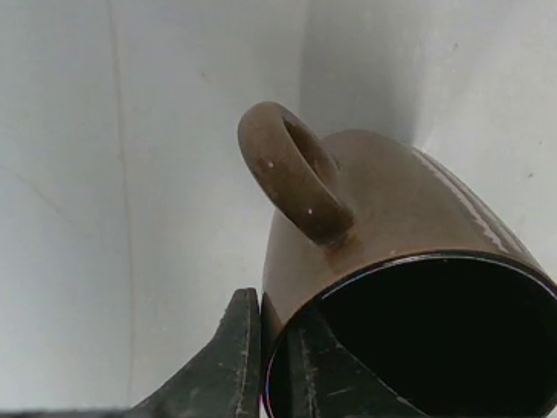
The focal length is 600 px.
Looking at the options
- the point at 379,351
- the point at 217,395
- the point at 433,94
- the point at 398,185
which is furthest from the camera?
the point at 433,94

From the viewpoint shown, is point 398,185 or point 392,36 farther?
point 392,36

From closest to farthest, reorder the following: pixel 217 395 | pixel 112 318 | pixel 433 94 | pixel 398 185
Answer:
pixel 217 395
pixel 398 185
pixel 433 94
pixel 112 318

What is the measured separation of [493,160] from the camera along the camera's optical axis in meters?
0.21

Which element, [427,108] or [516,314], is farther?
[427,108]

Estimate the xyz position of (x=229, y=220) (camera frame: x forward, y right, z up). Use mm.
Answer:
(216, -18, -4)

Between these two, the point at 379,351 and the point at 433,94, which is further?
the point at 433,94

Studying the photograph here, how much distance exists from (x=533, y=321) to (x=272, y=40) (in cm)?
11.0

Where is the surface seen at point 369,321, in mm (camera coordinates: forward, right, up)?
(175, 27, -33)

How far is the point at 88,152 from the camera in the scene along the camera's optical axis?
0.661 ft

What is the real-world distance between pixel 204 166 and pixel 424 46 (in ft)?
0.27

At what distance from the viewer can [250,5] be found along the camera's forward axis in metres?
0.18

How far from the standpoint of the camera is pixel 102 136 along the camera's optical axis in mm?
199

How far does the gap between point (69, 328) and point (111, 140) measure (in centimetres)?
8.3

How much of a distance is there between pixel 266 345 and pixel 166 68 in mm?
113

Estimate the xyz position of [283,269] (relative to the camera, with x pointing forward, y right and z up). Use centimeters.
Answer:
(13.6, 0.1, -1.4)

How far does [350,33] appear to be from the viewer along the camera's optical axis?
186mm

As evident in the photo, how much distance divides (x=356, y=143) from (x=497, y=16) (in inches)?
2.32

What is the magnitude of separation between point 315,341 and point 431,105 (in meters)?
0.12

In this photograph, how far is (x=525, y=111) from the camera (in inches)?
7.90

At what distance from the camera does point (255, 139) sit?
0.365 ft

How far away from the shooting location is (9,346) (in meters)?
0.24

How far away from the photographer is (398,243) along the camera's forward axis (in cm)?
12.2
